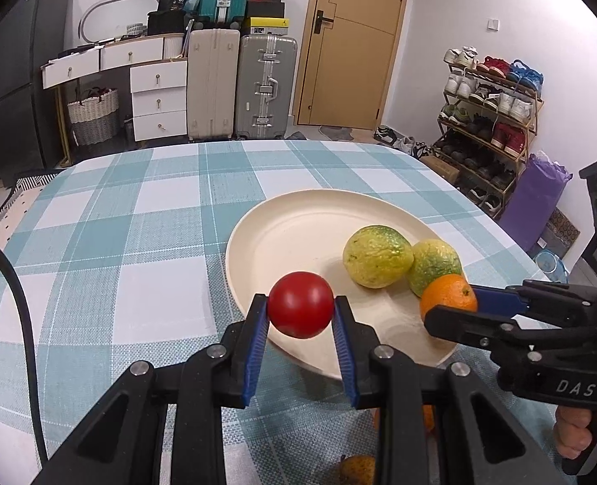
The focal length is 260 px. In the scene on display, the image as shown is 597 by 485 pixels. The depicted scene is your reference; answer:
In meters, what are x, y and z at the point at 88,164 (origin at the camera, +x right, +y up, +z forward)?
(-0.402, 0.145, 0.355)

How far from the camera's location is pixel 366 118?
2.866 metres

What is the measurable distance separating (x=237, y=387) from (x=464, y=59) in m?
2.356

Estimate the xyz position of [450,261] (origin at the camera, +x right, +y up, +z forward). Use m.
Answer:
(0.134, -0.017, 0.199)

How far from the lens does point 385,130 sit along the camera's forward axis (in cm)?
264.7

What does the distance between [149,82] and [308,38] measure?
1.745m

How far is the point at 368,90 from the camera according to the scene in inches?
102.55

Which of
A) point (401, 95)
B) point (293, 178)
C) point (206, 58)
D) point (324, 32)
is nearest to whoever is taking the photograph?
point (293, 178)

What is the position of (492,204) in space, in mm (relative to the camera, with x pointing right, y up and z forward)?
(1436, 267, 1504)

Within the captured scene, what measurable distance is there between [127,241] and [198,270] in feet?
0.319

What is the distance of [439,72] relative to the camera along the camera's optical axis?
6.369ft

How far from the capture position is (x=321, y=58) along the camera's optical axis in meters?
2.191

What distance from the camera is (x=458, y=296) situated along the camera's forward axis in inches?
5.59

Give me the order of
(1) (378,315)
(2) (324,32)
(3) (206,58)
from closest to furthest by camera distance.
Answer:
(1) (378,315), (3) (206,58), (2) (324,32)

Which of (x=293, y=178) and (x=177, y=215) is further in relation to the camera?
(x=293, y=178)

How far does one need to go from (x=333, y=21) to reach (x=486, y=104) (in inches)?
69.37

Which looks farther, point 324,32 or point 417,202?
point 324,32

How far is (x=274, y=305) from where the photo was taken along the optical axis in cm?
11.4

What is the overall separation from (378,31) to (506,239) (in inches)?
118.18

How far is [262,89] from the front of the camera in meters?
1.462

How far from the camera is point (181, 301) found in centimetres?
19.7

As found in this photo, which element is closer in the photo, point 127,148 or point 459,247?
point 459,247

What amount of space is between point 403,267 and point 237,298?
0.446 ft
